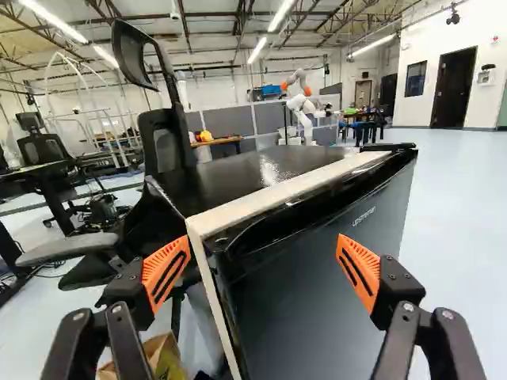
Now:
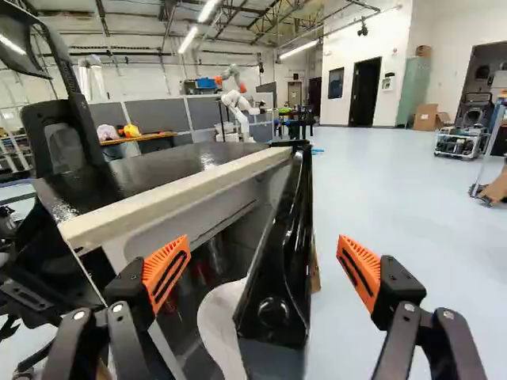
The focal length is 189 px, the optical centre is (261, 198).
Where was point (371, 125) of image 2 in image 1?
[461, 126]
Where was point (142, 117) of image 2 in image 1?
[216, 124]
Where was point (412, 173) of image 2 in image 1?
out of view
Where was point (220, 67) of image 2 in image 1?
[285, 73]
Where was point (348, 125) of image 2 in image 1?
[431, 127]
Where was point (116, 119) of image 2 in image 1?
[195, 126]
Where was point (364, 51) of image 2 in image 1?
[453, 42]
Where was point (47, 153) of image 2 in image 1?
[155, 154]
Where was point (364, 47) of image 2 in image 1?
[453, 37]
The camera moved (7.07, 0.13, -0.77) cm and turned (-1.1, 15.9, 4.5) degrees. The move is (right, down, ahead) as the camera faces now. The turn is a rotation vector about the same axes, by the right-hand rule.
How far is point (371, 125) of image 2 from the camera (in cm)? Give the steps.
In image 1: (461, 126)
Lens distortion: too large to triangulate
Depth by eye: about 635.9 cm
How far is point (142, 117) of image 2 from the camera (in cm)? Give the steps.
In image 1: (216, 124)
Lens distortion: small
Without the rotation = (216, 124) rotated by (1.1, -15.9, -4.5) degrees = (147, 117)
Disparity in x = 147 - 142 = 5 px, too small to triangulate
Depth by eye: about 269.8 cm
